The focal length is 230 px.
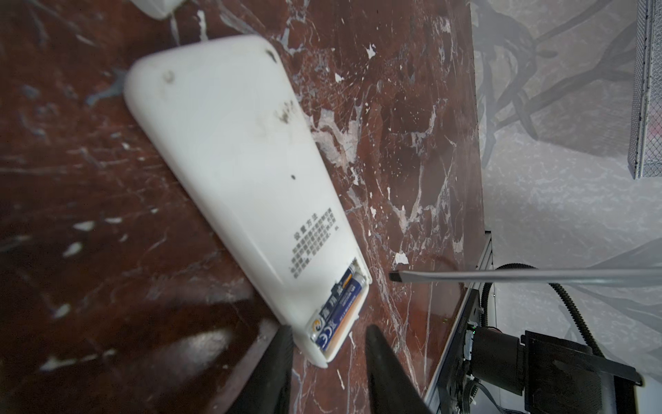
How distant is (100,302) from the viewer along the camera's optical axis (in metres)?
0.07

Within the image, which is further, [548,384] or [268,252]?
[548,384]

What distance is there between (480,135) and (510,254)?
274mm

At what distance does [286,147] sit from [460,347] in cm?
34.4

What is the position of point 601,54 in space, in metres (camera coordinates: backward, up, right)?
(-0.390, 0.238, 0.456)

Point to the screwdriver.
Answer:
(519,276)

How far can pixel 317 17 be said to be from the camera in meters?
0.13

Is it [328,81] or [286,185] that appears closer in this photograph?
[286,185]

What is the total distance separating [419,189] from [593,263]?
506mm

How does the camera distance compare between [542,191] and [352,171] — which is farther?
[542,191]

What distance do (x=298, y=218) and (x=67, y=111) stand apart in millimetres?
71

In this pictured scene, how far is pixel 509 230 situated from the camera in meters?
0.54

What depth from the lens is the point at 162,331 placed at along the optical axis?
0.249 ft

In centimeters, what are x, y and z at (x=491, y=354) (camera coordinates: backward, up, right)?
(-29.9, -18.0, 20.9)

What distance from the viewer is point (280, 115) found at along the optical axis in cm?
8.9

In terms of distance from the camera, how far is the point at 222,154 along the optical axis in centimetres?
7.4

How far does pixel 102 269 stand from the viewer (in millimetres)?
66

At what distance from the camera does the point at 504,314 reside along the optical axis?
59.2 cm
